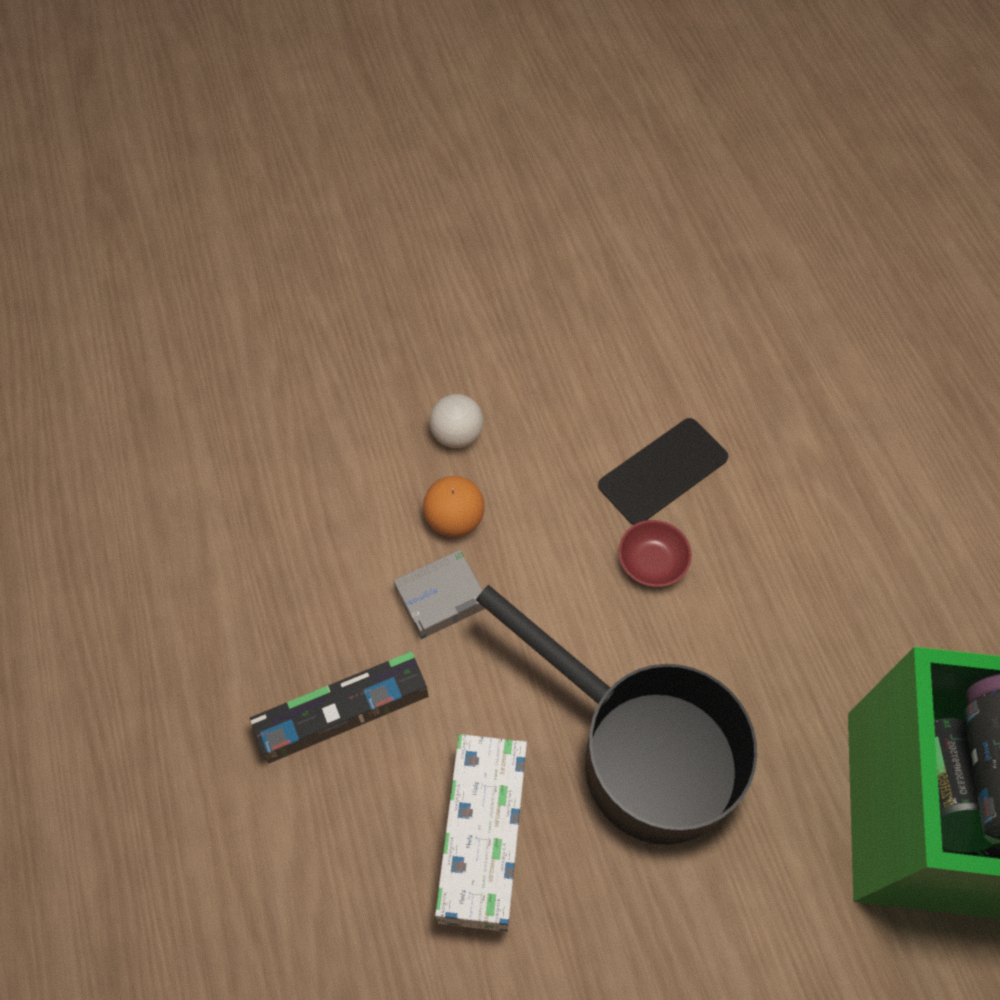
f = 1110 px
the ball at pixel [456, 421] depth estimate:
1.33 meters
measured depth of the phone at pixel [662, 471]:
1.37 meters
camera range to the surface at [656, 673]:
1.18 meters
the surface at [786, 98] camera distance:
1.67 meters
